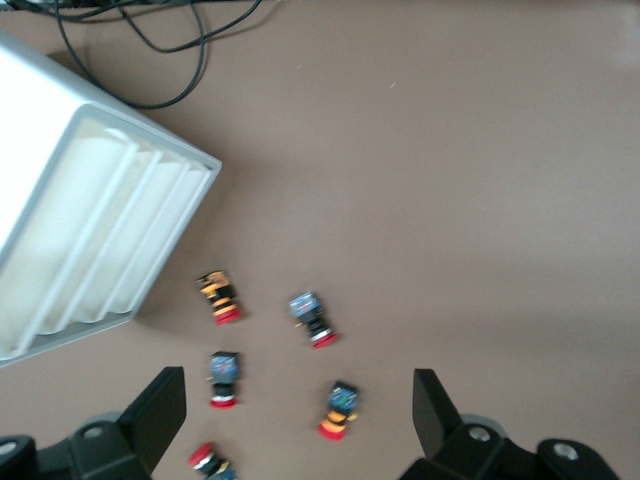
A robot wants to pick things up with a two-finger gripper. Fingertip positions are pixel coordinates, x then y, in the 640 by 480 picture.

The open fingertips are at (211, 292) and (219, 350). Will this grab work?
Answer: No

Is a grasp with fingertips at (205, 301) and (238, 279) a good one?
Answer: Yes

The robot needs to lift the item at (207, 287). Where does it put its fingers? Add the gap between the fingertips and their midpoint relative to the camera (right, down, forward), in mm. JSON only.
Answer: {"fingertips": [[219, 267], [224, 326]], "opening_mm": 89, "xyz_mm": [-151, 78, 580]}

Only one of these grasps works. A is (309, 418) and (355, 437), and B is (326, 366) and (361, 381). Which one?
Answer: A

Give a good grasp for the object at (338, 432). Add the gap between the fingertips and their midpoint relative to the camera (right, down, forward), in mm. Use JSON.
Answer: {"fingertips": [[321, 401], [357, 414]], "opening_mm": 54, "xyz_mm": [24, 238, 563]}

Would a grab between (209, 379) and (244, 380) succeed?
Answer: Yes

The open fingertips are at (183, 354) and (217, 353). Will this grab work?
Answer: No

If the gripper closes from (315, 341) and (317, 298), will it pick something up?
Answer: No

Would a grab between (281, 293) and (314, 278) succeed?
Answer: No

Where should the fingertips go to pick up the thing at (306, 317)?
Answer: [[297, 326], [329, 310]]

